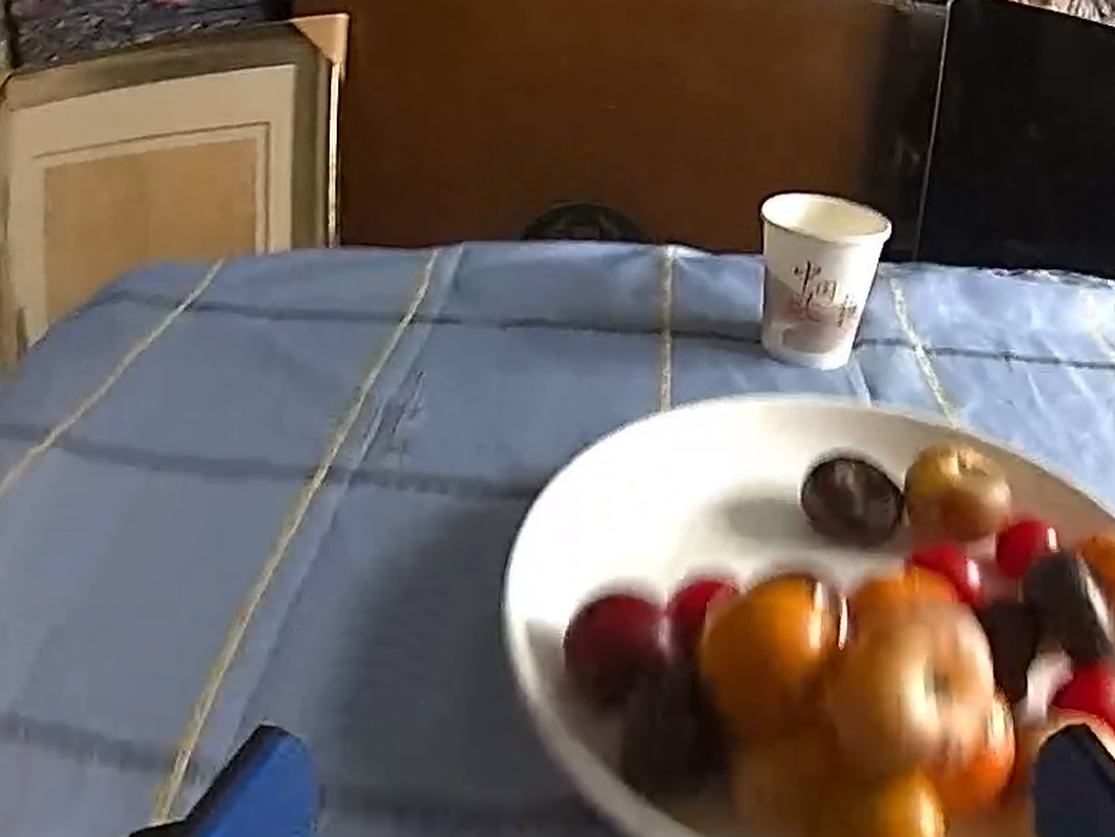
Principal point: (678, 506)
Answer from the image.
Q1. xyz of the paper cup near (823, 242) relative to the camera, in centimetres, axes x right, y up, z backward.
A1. [8.0, 13.2, -45.0]

